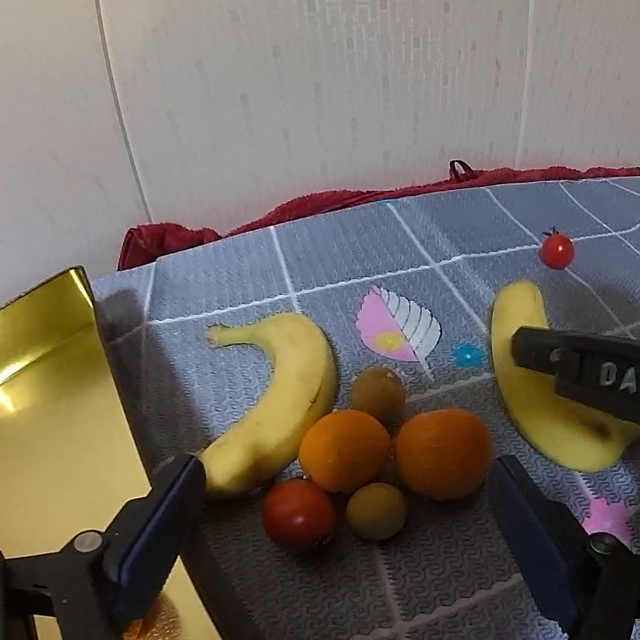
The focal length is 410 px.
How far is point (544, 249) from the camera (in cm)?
28.1
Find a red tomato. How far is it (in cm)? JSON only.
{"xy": [299, 512], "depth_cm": 14.5}
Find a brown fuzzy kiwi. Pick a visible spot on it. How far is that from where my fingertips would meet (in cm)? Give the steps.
Where the fingertips would meet: pixel (343, 449), depth ≈ 13.1 cm
Brown fuzzy kiwi: pixel (378, 392), depth ≈ 18.9 cm
Forward = object depth - fingertip depth = 18.9 - 13.1 = 5.8 cm
Right of the fingertips ≈ 1.6 cm
Down from the fingertips ≈ -1.2 cm
Total distance = √(forward² + right² + down²) = √(5.8² + 1.6² + (-1.2)²) = 6.1 cm
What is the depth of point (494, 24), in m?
0.278
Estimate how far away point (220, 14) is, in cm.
22.3
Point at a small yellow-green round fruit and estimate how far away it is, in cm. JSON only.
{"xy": [376, 511], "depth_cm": 14.8}
